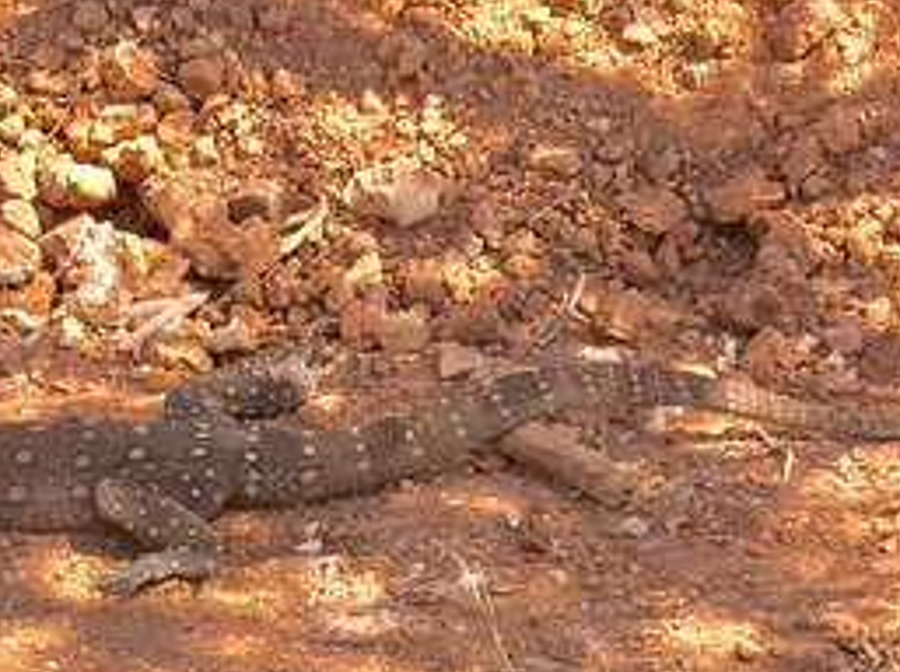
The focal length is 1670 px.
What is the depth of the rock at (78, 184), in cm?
594.1
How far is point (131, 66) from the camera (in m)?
6.102
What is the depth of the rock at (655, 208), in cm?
593.4
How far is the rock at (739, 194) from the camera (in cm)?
589.5
